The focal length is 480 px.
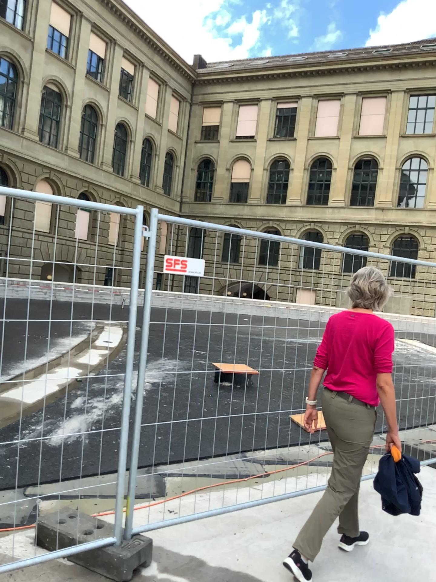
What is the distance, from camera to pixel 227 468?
416 cm

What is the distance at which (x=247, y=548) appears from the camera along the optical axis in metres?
2.93

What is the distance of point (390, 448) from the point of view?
8.84ft

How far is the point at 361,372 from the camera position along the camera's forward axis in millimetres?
2762

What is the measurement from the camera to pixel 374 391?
271cm

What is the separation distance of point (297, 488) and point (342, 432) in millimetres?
1305

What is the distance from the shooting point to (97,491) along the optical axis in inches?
137

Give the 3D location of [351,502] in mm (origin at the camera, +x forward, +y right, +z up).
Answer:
(2840, 785, -1257)

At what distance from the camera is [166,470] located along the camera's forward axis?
393 centimetres

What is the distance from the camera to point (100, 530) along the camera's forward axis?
2758 mm

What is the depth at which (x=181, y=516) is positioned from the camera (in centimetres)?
316

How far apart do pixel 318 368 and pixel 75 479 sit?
198 centimetres

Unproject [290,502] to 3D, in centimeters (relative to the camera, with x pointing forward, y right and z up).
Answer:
(352, 52, -156)

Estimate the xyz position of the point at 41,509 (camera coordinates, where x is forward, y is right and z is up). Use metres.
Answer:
(2.90, -1.07, -1.32)
